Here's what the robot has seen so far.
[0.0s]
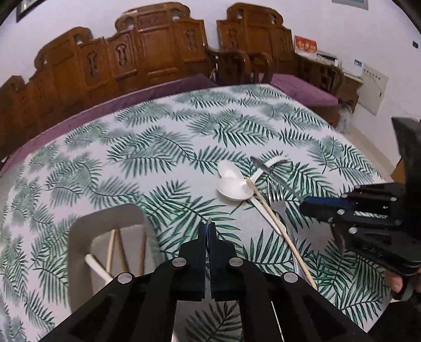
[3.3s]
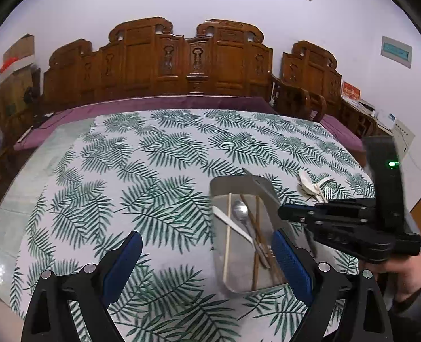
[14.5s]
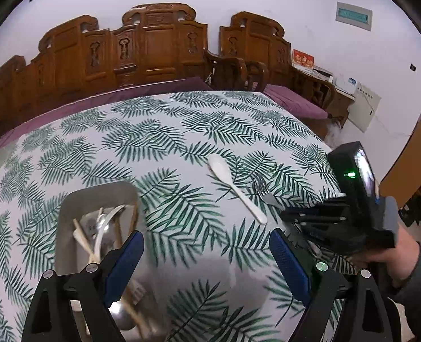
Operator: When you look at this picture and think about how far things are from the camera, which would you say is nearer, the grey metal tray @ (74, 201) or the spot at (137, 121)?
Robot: grey metal tray @ (74, 201)
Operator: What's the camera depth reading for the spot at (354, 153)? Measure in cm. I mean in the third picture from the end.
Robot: 35.1
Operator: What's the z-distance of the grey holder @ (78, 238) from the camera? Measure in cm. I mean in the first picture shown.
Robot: 18.4
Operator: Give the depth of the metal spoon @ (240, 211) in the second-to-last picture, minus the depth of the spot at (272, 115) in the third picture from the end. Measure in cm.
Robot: -14.1
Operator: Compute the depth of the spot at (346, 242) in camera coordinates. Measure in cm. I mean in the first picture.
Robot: 10.4
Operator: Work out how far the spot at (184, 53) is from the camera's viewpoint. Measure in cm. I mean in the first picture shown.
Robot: 101.8
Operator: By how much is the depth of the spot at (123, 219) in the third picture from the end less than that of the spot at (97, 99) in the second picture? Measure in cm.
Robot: 92.4
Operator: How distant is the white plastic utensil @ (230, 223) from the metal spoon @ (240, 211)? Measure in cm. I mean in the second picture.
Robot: 3.5
